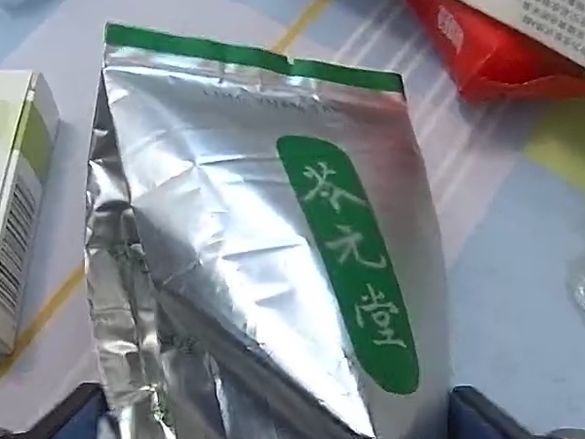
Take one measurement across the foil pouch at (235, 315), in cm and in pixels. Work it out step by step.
Physical span: about 6.5 cm
Opposite edges: (91, 315), (446, 317)
Span in the image = sqrt((446 - 91)^2 + (317 - 315)^2) = 355 px
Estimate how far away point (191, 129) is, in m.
0.137
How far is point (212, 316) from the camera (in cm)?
12.0
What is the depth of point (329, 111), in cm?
14.6
